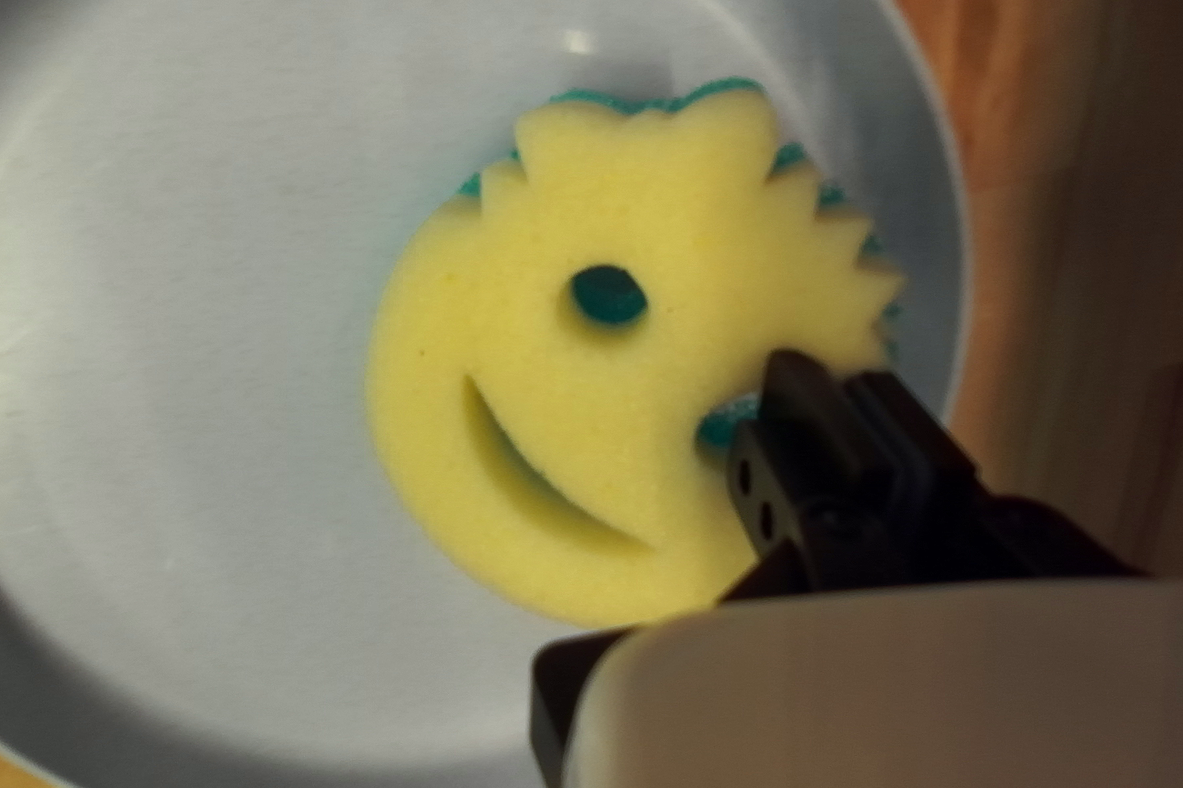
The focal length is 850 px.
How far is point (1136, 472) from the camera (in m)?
0.261
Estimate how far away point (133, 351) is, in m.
0.188
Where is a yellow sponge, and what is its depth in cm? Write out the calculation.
Position in the image: (547, 354)
Edge pixels: (444, 551), (802, 158)
Apparent span = sqrt((802 - 444)^2 + (551 - 158)^2) = 532 px
Real span ≈ 9.6 cm
Depth = focal length * real span / apparent span = 850 * 9.6 / 532 = 15.3 cm
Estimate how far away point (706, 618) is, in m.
0.077
